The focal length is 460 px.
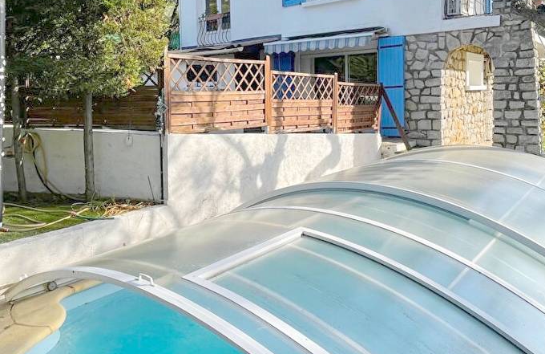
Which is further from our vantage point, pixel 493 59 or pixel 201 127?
pixel 493 59

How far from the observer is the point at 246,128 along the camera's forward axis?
31.3 feet

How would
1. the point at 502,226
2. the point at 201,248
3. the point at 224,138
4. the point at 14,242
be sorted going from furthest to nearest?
the point at 224,138 → the point at 14,242 → the point at 502,226 → the point at 201,248

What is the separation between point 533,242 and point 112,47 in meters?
6.23

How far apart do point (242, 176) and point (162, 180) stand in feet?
6.15

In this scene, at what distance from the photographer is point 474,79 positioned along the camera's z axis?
17.2 m

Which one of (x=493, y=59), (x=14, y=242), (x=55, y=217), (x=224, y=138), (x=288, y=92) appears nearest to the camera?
(x=14, y=242)

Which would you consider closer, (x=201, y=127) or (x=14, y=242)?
(x=14, y=242)

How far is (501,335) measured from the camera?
3387 millimetres

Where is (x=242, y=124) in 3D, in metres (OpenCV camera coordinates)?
(-0.62, -1.10, 9.16)

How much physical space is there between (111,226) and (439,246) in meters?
4.72

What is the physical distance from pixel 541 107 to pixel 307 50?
290 inches

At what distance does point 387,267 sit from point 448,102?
40.2 ft

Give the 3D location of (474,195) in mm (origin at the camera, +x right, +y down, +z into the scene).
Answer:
(2330, 172, 5552)

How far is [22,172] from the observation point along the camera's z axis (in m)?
8.46

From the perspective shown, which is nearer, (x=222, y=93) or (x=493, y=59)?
(x=222, y=93)

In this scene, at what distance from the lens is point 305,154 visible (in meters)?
10.9

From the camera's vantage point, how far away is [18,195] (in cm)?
875

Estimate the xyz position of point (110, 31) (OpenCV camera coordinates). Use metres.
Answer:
(-2.62, -2.35, 7.09)

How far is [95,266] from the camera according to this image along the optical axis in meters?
3.38

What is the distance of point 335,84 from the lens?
11560 millimetres

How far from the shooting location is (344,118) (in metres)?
12.2

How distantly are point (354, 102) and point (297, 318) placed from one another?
10871 mm
